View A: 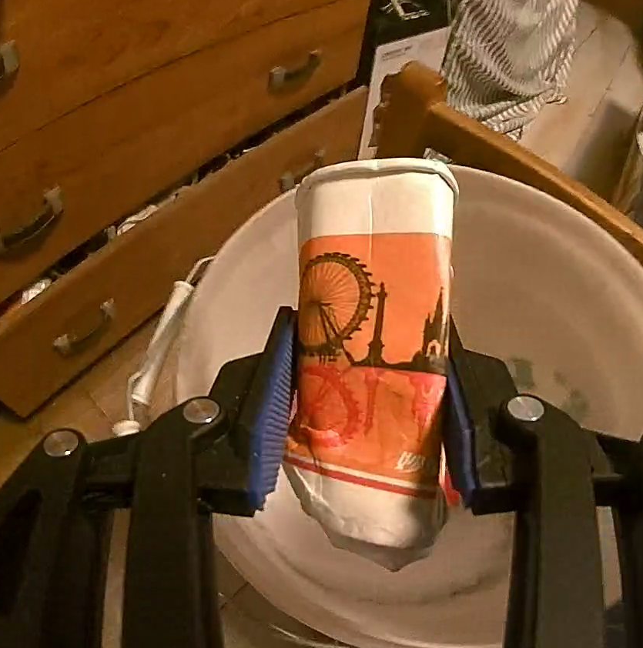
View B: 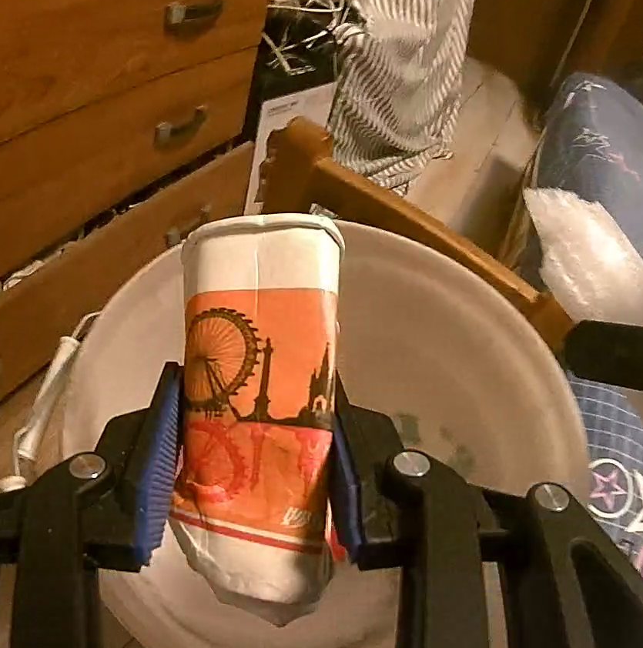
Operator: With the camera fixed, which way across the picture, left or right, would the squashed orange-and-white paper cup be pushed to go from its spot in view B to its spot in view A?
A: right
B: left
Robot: A
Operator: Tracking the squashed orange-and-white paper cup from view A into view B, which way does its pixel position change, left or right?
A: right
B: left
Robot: B
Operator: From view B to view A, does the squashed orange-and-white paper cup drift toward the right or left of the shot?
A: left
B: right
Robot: B
